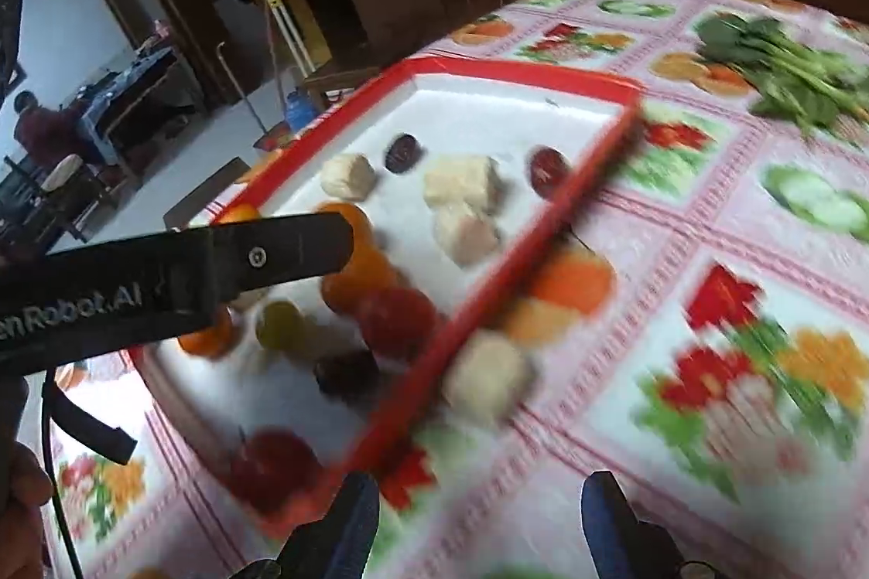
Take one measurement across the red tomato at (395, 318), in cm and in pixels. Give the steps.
Physical span ≈ 2.9 cm
Opposite edges: (378, 353), (411, 288)
Span in the image = √((411 - 378)² + (353 - 288)²) = 73 px
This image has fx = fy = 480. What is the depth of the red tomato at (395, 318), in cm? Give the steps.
Depth = focal length × physical span / span in the image = 480 × 2.9 / 73 = 19.1 cm
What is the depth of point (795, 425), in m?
0.144
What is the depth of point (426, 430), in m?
0.184
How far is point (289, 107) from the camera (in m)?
1.601
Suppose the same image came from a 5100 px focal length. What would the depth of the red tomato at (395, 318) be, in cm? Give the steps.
Depth = focal length × physical span / span in the image = 5100 × 2.9 / 73 = 202.6 cm
